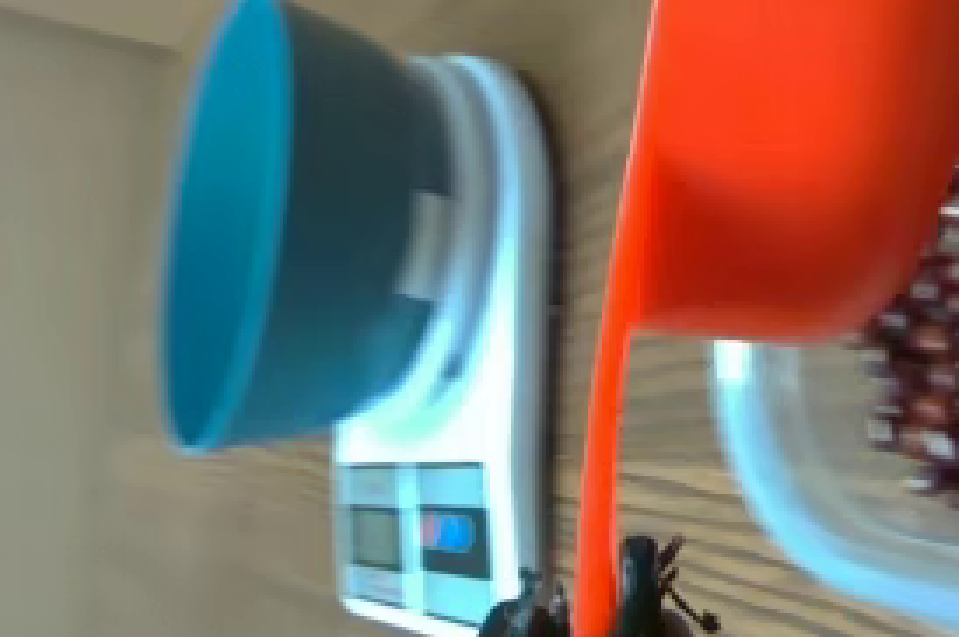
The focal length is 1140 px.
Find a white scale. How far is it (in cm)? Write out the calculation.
Pixel: (439, 449)
Edge pixels: (431, 634), (456, 57)
Size in the image = √((456 - 431)² + (634 - 57)²) = 578 px
Physical size ≈ 21.2 cm
Depth = focal length · physical size / size in the image = 1140 · 21.2 / 578 = 41.8 cm
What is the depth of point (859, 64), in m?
0.09
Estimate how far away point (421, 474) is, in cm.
42.2
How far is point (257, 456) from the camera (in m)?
0.68
